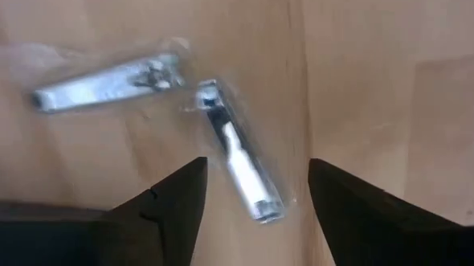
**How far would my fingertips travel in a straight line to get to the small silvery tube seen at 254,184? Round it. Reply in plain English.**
4 cm from the fingertips.

